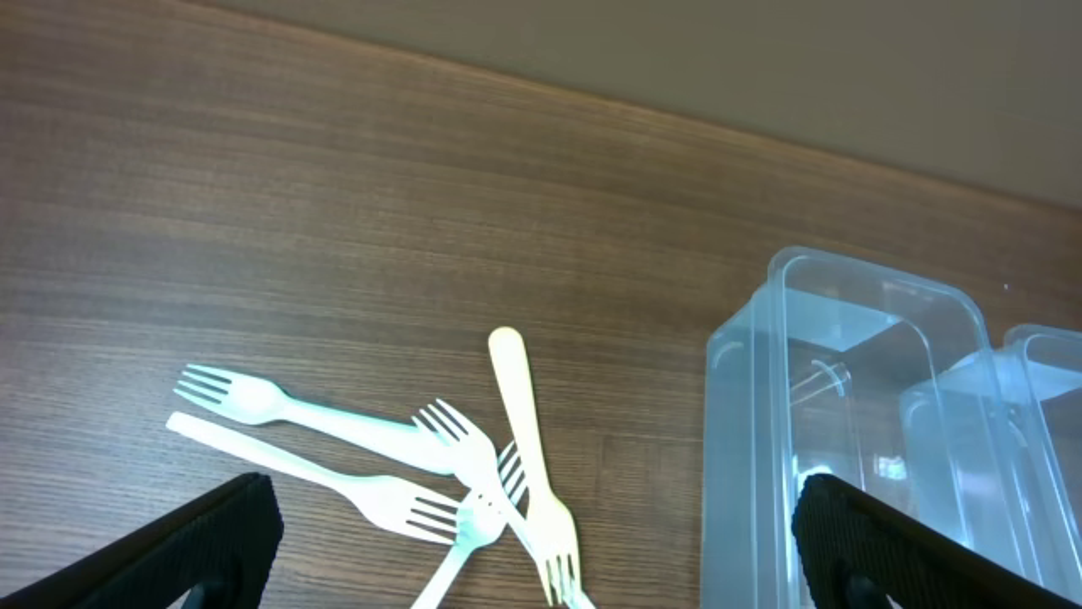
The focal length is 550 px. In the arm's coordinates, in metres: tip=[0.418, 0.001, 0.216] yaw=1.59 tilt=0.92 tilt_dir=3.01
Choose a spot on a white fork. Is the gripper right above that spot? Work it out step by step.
White fork: pixel (399, 506)
Spot straight below the gripper: (457, 546)
Gap right in the image ~ -0.033 m
Gap up in the image ~ 0.020 m
Image right, in the arm's axes = (cos(yaw), sin(yaw)) = (cos(1.59), sin(1.59)) = (-0.019, 1.000)
Image up, in the arm's axes = (-sin(yaw), cos(yaw)) = (-1.000, -0.019)
Move = gap right * image right + gap up * image up = -0.033 * (-0.019, 1.000) + 0.020 * (-1.000, -0.019) = (-0.019, -0.033) m
New position = tip + move = (0.418, 0.001) + (-0.019, -0.033) = (0.399, -0.032) m
Distance to move = sqrt((-0.019)**2 + (-0.033)**2) = 0.038 m
Lined up (within 0.02 m)? 0.038 >= 0.02, so no
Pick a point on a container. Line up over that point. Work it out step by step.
Container: pixel (832, 354)
Spot straight below the gripper: (457, 546)
Gap right in the image ~ 0.256 m
Gap up in the image ~ 0.129 m
Image right, in the arm's axes = (cos(yaw), sin(yaw)) = (cos(1.59), sin(1.59)) = (-0.019, 1.000)
Image up, in the arm's axes = (-sin(yaw), cos(yaw)) = (-1.000, -0.019)
Move = gap right * image right + gap up * image up = 0.256 * (-0.019, 1.000) + 0.129 * (-1.000, -0.019) = (-0.134, 0.254) m
New position = tip + move = (0.418, 0.001) + (-0.134, 0.254) = (0.284, 0.255) m
Distance to move = sqrt((-0.134)**2 + 0.254**2) = 0.287 m
Lined up before moving (within 0.02 m)? 0.287 >= 0.02, so no
